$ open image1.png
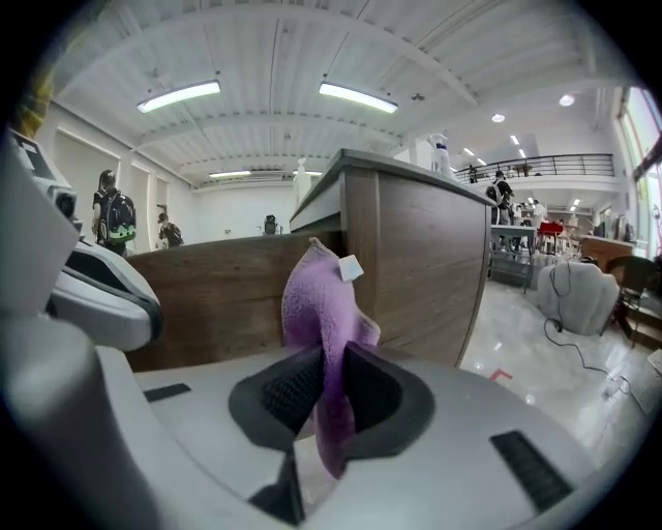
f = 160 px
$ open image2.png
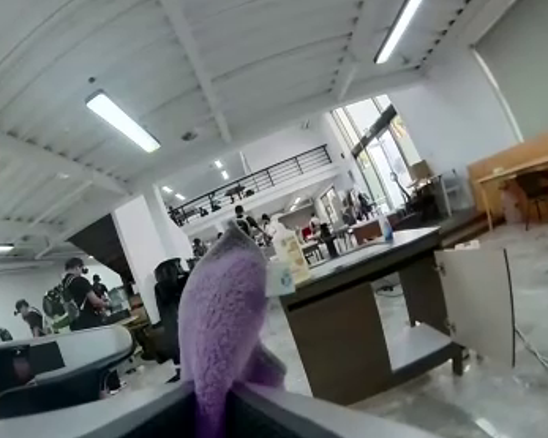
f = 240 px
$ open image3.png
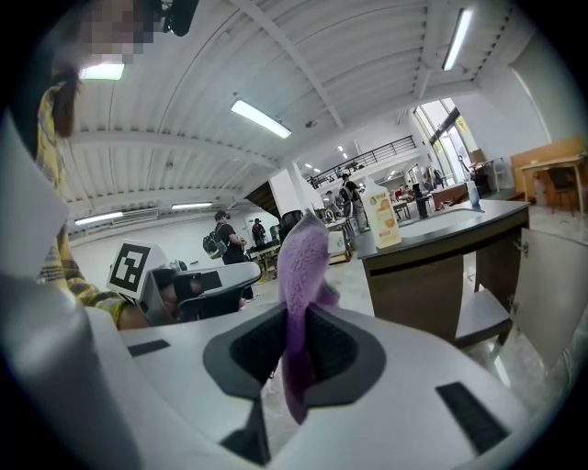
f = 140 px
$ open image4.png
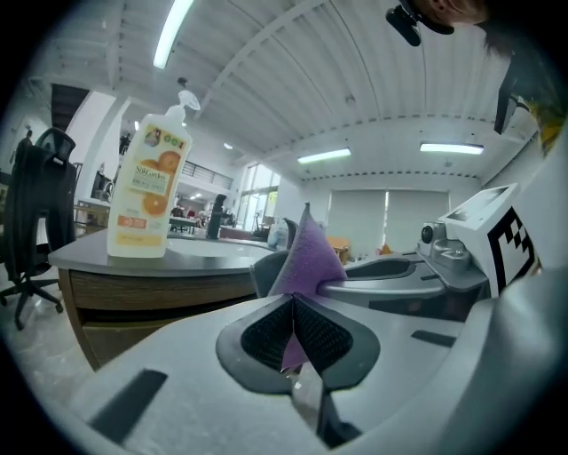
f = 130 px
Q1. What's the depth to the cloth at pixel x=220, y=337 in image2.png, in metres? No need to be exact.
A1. Its depth is about 0.1 m.

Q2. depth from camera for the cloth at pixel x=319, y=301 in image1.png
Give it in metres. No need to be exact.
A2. 0.1 m from the camera.

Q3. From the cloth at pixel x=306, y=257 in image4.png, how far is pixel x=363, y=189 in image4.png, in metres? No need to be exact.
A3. Roughly 4.3 m.

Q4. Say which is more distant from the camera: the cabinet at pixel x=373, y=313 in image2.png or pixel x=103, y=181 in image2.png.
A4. Pixel x=103, y=181 in image2.png sits farther back.

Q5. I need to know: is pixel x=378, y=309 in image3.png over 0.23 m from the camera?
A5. Yep.

